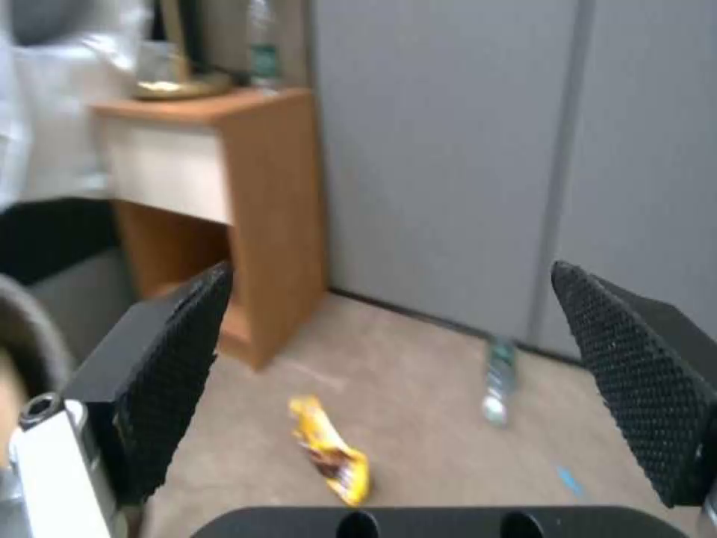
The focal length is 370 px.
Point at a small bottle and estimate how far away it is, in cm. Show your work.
Pixel: (499, 377)
Edges: (486, 379), (515, 382)
Size in the image = √((515 - 486)² + (382 - 379)²) = 29 px
Physical size ≈ 6.0 cm
Distance = focal length · physical size / size in the image = 370 · 6.0 / 29 = 76.6 cm
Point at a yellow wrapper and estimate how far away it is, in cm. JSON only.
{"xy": [328, 449], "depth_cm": 64.4}
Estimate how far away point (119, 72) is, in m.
0.846
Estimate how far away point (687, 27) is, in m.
0.556
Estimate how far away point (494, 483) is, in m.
0.608
